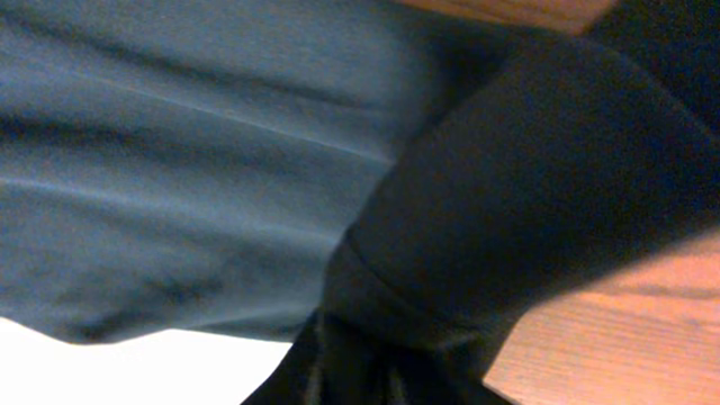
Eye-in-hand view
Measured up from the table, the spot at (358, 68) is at 0.0 centimetres.
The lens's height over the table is 14.3 centimetres.
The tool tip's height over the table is 7.4 centimetres.
